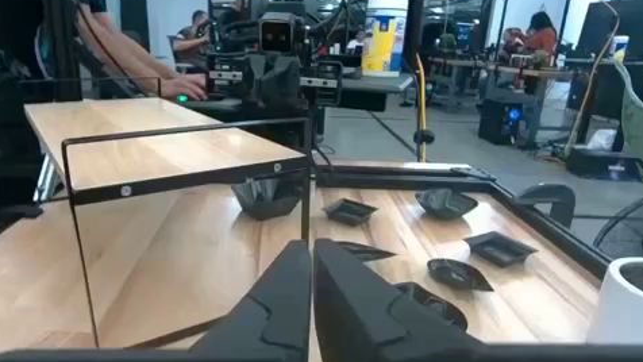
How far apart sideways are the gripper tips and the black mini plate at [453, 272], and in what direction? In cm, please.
Right by 18.5 centimeters
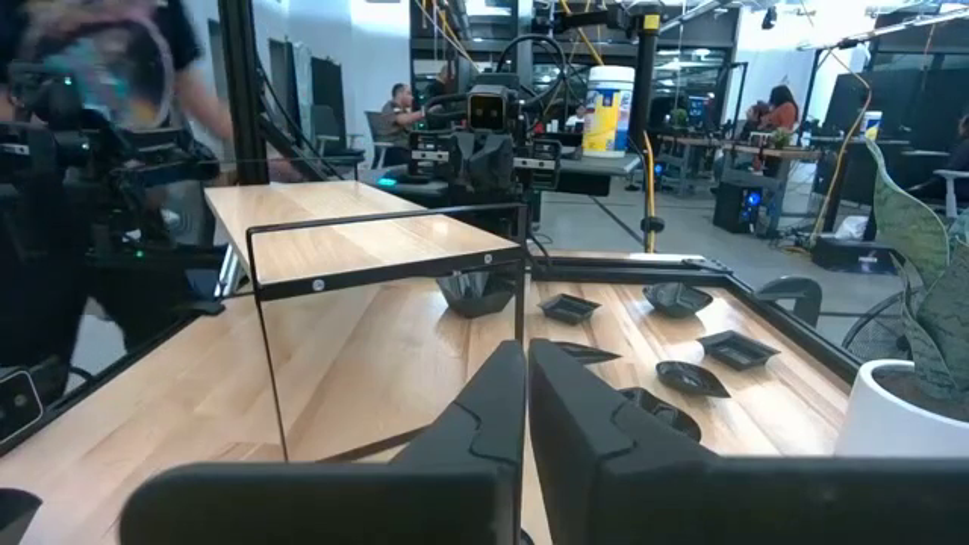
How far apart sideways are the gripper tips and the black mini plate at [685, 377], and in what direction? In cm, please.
Right by 18.4 centimeters
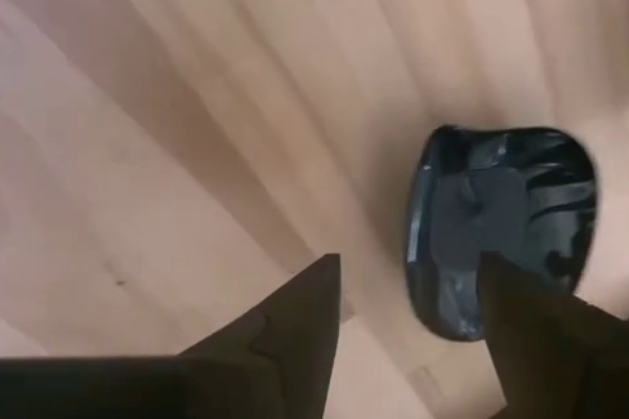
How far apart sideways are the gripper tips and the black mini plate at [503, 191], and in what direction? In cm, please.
Right by 3.8 centimeters
